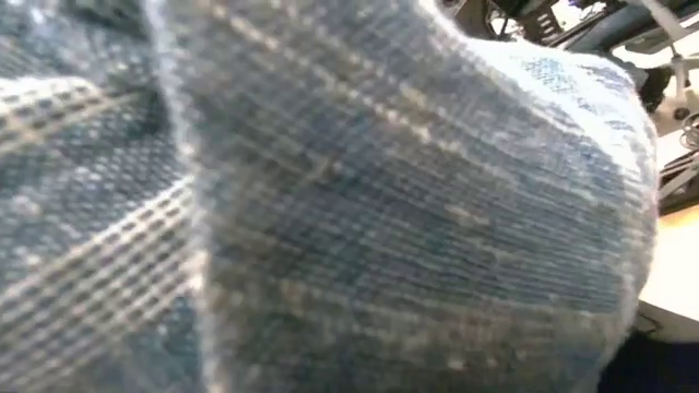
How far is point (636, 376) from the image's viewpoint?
60 millimetres

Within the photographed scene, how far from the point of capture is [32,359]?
0.04m

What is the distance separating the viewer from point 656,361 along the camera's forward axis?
0.181 ft

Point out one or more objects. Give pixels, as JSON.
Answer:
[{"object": "plaid", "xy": [360, 207]}]
